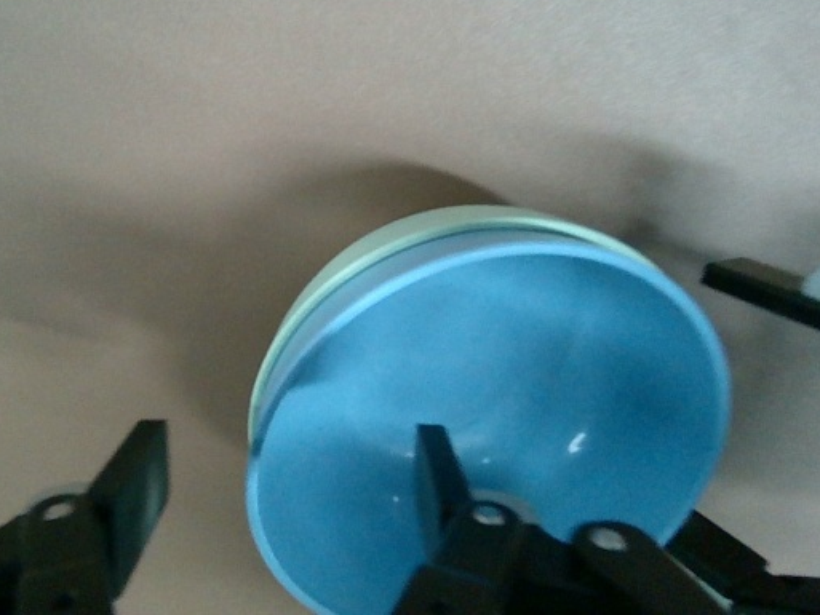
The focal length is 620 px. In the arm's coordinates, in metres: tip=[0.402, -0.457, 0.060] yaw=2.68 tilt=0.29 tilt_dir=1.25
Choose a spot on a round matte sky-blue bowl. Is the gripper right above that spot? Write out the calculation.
Round matte sky-blue bowl: at (568, 366)
Going straight down, the gripper lands at: (291, 409)
Gap right in the picture ≈ 0.093 m
Gap up in the picture ≈ -0.001 m
Picture right, in the arm's axes = (cos(yaw), sin(yaw)) = (cos(2.68), sin(2.68)) = (-0.895, 0.445)
Picture up, in the arm's axes = (-sin(yaw), cos(yaw)) = (-0.445, -0.895)
Move = gap right · picture right + gap up · picture up = 0.093 · (-0.895, 0.445) + (-0.001) · (-0.445, -0.895) = (-0.083, 0.042) m
New position = tip + move = (0.402, -0.457) + (-0.083, 0.042) = (0.319, -0.415) m
Distance to move = √((-0.083)² + 0.042²) = 0.093 m
Lined up (within 0.02 m)? 0.093 ≥ 0.02, so no
